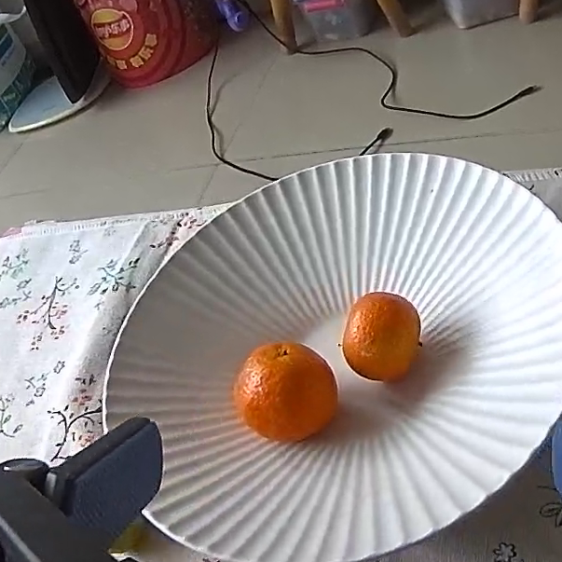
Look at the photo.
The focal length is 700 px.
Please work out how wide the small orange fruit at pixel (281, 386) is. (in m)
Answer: 0.042 m
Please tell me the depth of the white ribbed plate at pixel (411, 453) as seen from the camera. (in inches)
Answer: 10.0 in
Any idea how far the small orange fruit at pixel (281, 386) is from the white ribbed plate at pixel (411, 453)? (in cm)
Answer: 5.6 cm
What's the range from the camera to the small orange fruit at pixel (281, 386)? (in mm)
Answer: 267 mm
